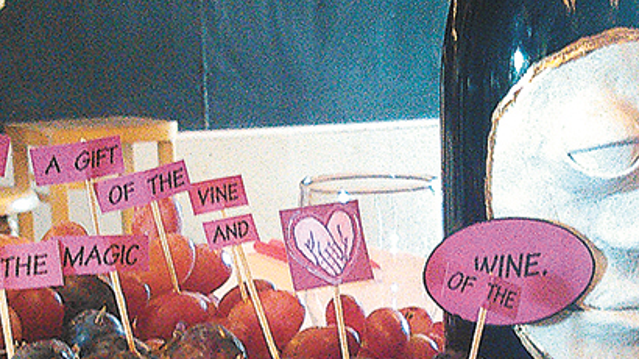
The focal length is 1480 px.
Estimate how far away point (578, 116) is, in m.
0.521
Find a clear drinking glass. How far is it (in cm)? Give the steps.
Pixel: (388, 223)
Endpoints: (349, 174), (426, 303)
Span in the image = √((426 − 349)² + (303 − 174)²) = 150 px
Physical span ≈ 6.8 cm
Distance = focal length × physical span / span in the image = 1480 × 6.8 / 150 = 67.1 cm
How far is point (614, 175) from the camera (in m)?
0.519
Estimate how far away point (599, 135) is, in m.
0.512
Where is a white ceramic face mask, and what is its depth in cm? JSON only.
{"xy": [610, 195], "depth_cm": 53.6}
